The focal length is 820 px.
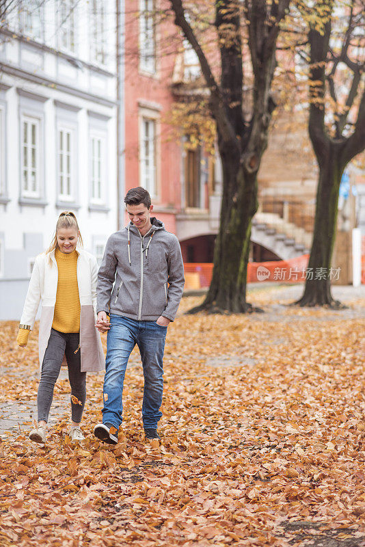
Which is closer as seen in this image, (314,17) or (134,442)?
(134,442)

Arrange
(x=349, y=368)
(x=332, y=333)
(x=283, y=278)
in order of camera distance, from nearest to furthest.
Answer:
1. (x=349, y=368)
2. (x=332, y=333)
3. (x=283, y=278)

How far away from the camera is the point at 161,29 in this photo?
2727 cm

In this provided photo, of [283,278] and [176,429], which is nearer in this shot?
[176,429]

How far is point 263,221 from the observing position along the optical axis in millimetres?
29719

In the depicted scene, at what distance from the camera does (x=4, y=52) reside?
60.8 feet

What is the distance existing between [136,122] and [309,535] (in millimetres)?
23449

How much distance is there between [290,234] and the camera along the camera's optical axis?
2988cm

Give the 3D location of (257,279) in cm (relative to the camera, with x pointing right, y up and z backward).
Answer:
(271, -21, -2962)

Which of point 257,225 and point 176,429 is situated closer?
point 176,429

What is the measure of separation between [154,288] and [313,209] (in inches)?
967

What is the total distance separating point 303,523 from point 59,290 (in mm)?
2511

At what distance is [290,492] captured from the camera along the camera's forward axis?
511cm

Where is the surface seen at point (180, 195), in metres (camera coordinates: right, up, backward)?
(-0.06, 2.86, -30.12)

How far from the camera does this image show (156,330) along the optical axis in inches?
239

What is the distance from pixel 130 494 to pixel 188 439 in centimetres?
150

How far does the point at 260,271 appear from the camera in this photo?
2712 cm

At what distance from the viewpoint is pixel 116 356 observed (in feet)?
19.6

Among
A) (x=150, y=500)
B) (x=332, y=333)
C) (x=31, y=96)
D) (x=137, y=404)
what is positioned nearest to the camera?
(x=150, y=500)

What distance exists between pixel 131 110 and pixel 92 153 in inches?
147

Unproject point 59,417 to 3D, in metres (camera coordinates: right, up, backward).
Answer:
(-1.10, -1.29, -7.31)

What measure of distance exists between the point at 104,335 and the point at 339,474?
9662 millimetres

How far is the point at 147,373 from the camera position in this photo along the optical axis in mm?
6207
